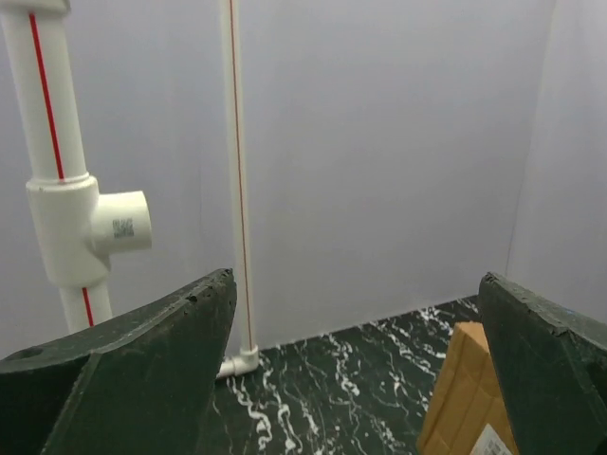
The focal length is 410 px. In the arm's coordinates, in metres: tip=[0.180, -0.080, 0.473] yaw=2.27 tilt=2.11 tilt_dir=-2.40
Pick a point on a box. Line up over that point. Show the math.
Box: at (466, 414)
Where the gripper would land: below the image
Gap right in the image ≈ 0.154 m
Gap up in the image ≈ 0.274 m
Image right, in the arm's axes = (cos(yaw), sin(yaw)) = (cos(2.27), sin(2.27)) = (-0.644, 0.765)
Image up, in the arm's axes = (-sin(yaw), cos(yaw)) = (-0.765, -0.644)
Move = gap right × image right + gap up × image up = 0.154 × (-0.644, 0.765) + 0.274 × (-0.765, -0.644) = (-0.309, -0.059) m
Target = tip + move = (0.180, -0.080) + (-0.309, -0.059) = (-0.129, -0.139) m
Distance to move = √((-0.309)² + (-0.059)²) = 0.315 m
Lined up before moving (within 0.02 m)? 0.315 ≥ 0.02, so no
